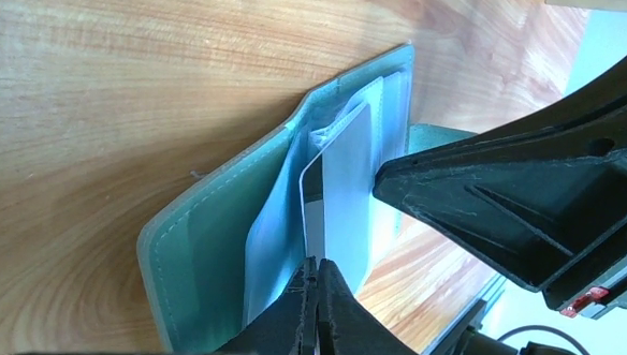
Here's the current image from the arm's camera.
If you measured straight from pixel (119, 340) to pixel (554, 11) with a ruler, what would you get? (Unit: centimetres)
46.8 cm

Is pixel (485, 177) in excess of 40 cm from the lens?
nope

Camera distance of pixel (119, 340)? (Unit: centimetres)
12.1 cm

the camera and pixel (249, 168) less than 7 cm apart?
nope

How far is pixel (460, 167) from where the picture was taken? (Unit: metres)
0.174 m

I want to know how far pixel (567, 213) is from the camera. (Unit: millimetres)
177 mm

